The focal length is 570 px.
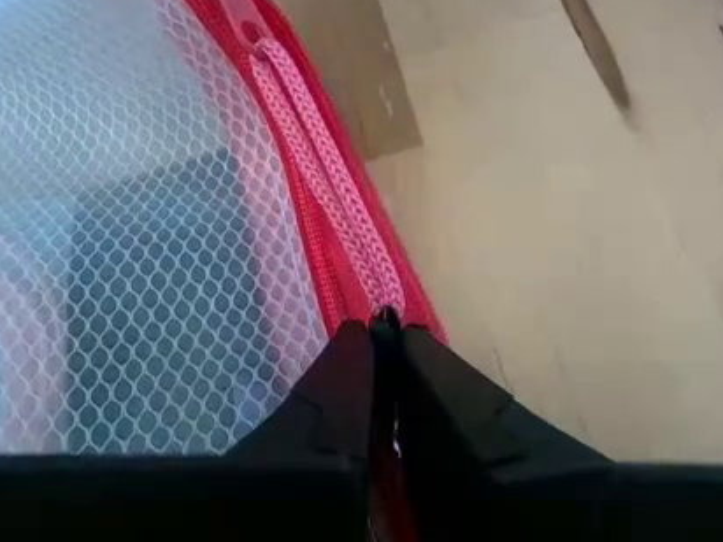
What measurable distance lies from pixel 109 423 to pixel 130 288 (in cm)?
3.0

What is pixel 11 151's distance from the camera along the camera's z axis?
0.480 feet

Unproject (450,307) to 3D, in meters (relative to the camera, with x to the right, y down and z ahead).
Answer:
(0.019, 0.008, 0.125)

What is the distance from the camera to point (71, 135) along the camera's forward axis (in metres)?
0.15

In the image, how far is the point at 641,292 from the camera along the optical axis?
118 millimetres

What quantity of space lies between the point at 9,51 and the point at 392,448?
15.5cm

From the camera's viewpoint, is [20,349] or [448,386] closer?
[448,386]

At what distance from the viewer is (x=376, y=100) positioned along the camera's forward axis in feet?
0.49

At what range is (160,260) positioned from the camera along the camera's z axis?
130 millimetres

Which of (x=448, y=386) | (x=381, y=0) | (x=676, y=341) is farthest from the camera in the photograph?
(x=381, y=0)

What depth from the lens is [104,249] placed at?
5.21 inches

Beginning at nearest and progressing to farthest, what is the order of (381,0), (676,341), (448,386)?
(448,386)
(676,341)
(381,0)

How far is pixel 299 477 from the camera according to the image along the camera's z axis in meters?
0.04

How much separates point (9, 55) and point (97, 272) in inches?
3.11

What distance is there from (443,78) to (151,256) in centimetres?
8.7

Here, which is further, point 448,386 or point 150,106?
point 150,106

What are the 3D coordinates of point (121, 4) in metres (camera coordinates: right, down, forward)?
(-0.068, -0.076, 0.155)

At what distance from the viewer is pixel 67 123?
5.81 inches

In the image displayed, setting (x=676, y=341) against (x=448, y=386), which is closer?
(x=448, y=386)

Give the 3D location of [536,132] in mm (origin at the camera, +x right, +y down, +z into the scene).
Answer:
(41, -33, 137)

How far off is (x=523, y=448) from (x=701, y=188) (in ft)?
0.29

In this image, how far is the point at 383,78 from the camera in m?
0.15

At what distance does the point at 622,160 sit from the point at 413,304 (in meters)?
0.06
